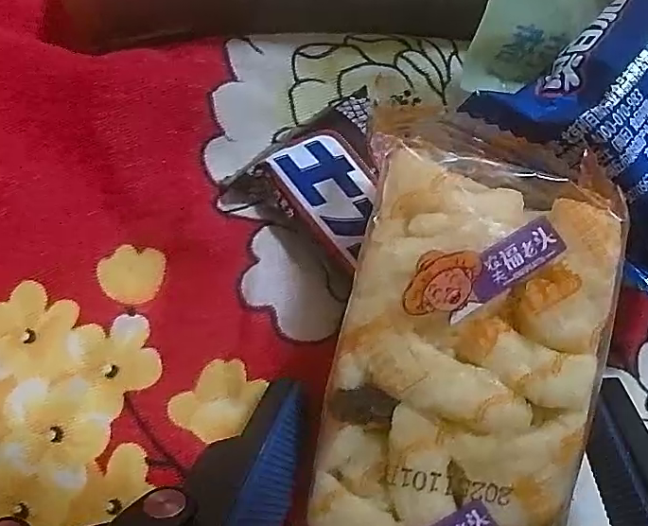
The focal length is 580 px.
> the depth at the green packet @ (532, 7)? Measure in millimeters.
113 mm
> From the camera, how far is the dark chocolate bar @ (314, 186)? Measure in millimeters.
127 mm
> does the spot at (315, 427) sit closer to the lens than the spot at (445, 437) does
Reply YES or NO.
NO
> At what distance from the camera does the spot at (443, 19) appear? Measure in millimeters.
139 mm
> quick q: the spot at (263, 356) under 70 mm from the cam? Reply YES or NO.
NO
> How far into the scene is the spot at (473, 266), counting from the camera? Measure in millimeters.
95 mm
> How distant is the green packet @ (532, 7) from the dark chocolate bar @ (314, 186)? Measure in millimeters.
62 mm
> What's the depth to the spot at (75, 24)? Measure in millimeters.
128 mm
